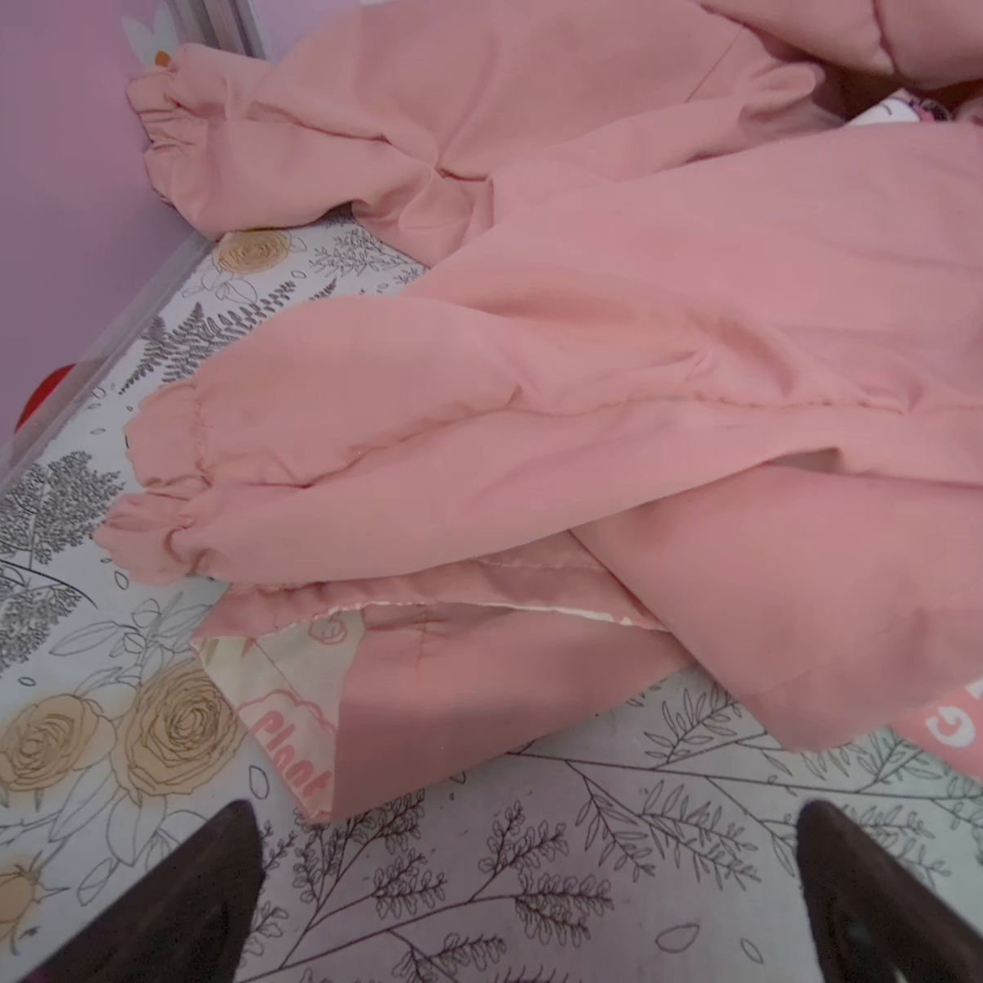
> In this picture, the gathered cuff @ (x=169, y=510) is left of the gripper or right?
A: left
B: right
A
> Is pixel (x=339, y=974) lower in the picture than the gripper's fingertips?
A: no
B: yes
B
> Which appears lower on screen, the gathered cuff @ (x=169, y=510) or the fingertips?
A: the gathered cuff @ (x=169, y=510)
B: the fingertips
B
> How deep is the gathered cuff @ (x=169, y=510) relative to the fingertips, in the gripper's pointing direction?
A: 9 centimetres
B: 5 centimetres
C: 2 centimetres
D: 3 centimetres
A
